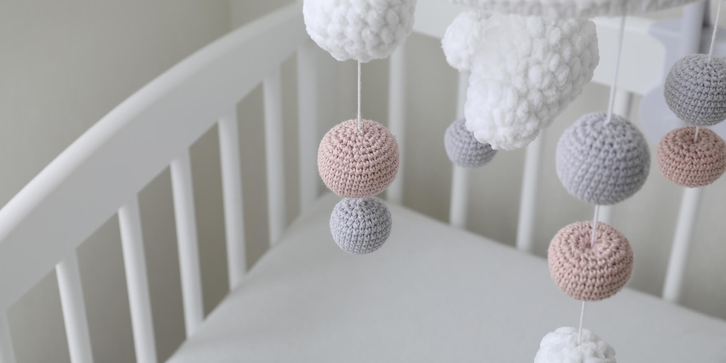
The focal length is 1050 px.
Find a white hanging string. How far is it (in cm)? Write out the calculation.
Pixel: (606, 121)
Edges: (577, 342), (624, 14)
Size in pixels = √((624 − 577)² + (342 − 14)²) = 331 px
Actual size ≈ 15.5 cm
Distance from the camera = focal length × actual size ÷ size in pixels = 1050 × 15.5 ÷ 331 = 49.2 cm
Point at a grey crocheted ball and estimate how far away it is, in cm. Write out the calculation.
Pixel: (602, 159)
Edges: (555, 153), (650, 165)
Size in pixels = √((650 − 555)² + (165 − 153)²) = 96 px
Actual size ≈ 4.5 cm
Distance from the camera = focal length × actual size ÷ size in pixels = 1050 × 4.5 ÷ 96 = 49.2 cm
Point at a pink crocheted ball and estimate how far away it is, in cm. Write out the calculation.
Pixel: (590, 261)
Edges: (547, 253), (632, 268)
Size in pixels = √((632 − 547)² + (268 − 253)²) = 86 px
Actual size ≈ 4.4 cm
Distance from the camera = focal length × actual size ÷ size in pixels = 1050 × 4.4 ÷ 86 = 53.7 cm
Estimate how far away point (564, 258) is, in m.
0.537
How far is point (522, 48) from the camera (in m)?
0.497
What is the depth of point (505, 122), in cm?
50.1
